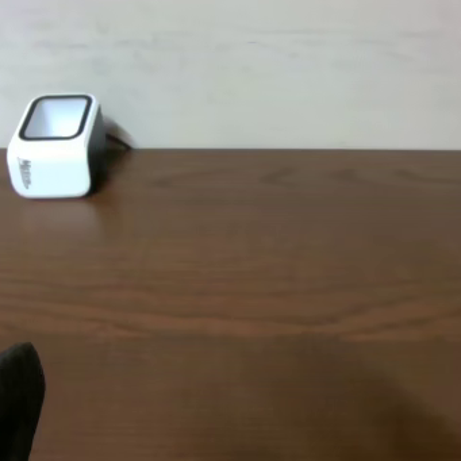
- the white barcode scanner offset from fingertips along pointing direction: 38.0 cm.
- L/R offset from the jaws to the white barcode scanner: 21.5 cm to the left.
